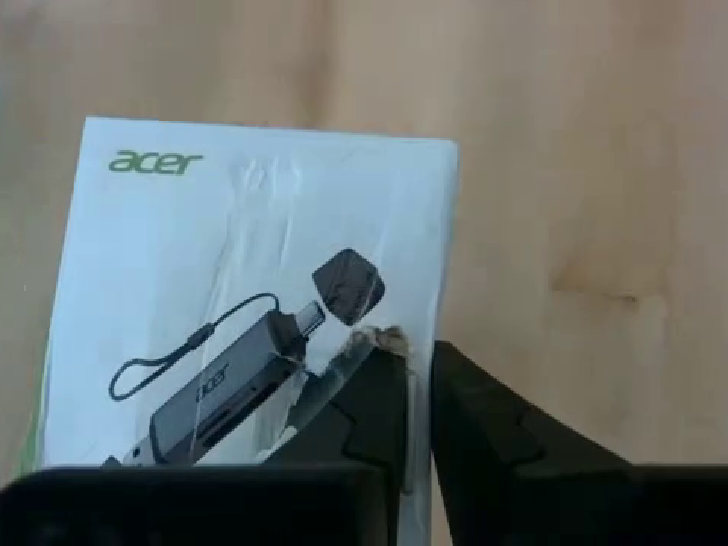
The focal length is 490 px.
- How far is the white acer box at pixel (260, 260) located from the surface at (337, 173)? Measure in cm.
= 2.5
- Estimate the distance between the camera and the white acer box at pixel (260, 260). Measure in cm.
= 10.3
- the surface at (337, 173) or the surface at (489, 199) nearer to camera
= surface at (337, 173)
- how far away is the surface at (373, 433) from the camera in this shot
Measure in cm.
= 6.5
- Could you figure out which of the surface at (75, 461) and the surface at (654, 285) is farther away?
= surface at (654, 285)
